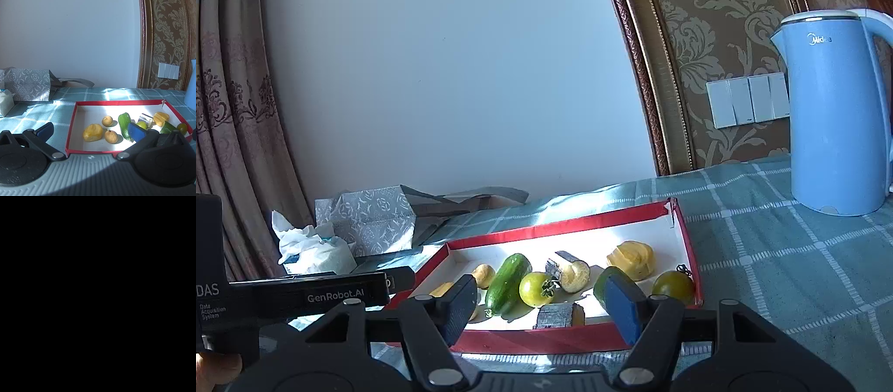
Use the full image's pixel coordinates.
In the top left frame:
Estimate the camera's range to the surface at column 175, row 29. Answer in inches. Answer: 18.7 inches.
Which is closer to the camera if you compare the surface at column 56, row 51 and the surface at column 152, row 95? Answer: The surface at column 152, row 95.
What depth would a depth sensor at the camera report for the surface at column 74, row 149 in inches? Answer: 8.3 inches.
